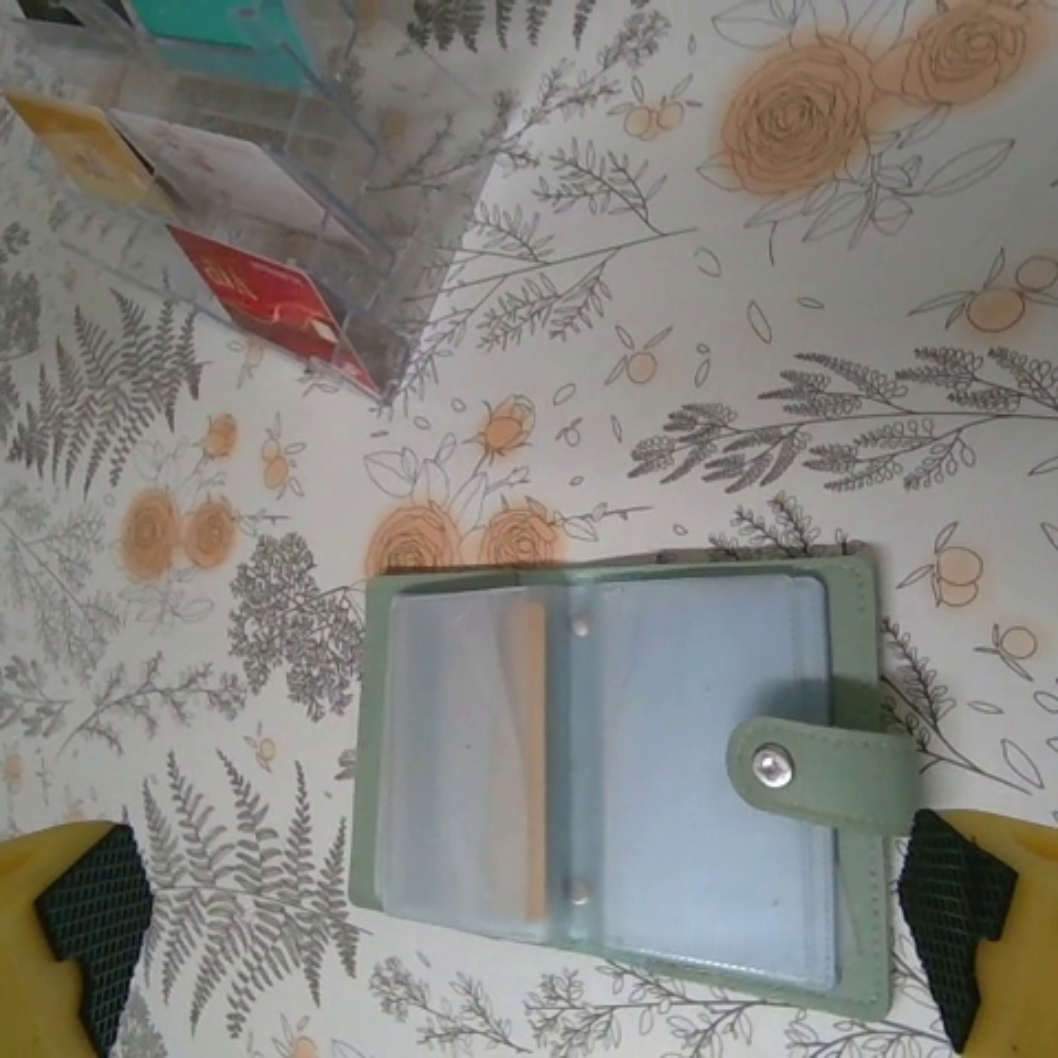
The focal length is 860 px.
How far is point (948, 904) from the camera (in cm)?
8.5
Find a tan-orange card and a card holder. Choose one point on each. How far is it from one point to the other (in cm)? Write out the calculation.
Tan-orange card: at (521, 752), depth ≈ 23.4 cm
Card holder: at (684, 715), depth ≈ 21.5 cm
Offset in the image plane ≈ 4.3 cm
Depth offset = 23.4 - 21.5 = 1.9 cm
Distance = √(offset in the image plane² + depth offset²) = √(4.3² + 1.9²) = 4.7 cm
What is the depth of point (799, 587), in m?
0.204
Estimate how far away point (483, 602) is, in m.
0.249
